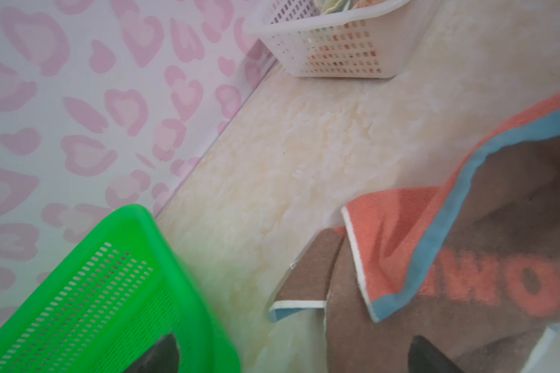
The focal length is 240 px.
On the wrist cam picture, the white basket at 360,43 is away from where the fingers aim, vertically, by 5.0 inches up.
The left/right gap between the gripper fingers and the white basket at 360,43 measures 3.4 inches right.
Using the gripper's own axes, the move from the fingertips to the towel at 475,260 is 5.4 inches right, 0.8 inches down and 3.1 inches forward.
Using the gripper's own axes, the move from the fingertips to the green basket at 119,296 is 8.9 inches left, 6.0 inches down and 7.2 inches forward.
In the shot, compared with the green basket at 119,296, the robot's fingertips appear lower.
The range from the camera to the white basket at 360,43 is 11.3 inches.
